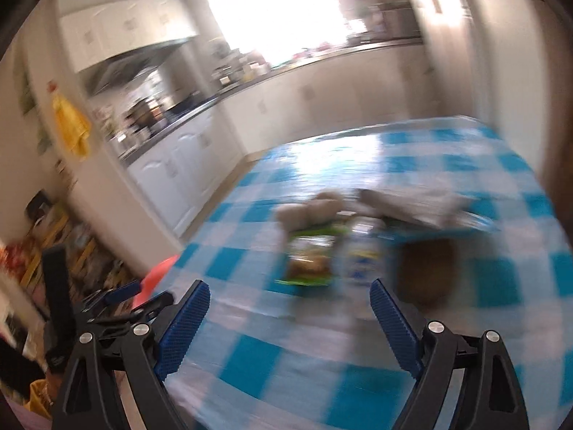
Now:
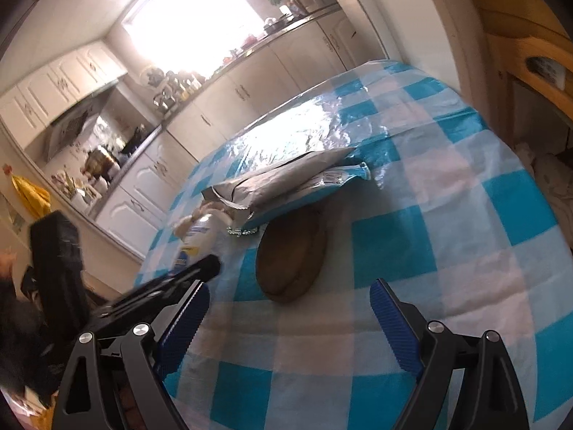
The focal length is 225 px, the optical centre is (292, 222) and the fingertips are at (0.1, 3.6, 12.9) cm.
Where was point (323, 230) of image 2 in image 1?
[455, 259]
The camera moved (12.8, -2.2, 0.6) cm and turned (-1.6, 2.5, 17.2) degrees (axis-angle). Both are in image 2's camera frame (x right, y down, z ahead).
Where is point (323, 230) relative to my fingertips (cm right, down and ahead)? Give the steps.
Match in image 1: (455, 259)
Lens distortion: too large to triangulate
Depth ≈ 17.7 cm
Right of the camera = (x - centre x) * depth / focal length = (323 - 292) * 17.7 / 225 = 2.4 cm
Down from the camera = (y - centre y) * depth / focal length = (230 - 222) * 17.7 / 225 = 0.6 cm
Offset = (right, down, depth) - fingertips = (2.4, 0.6, 17.7) - (0.1, 3.6, 12.9) = (2.3, -3.0, 4.8) cm
Between the fingers? no
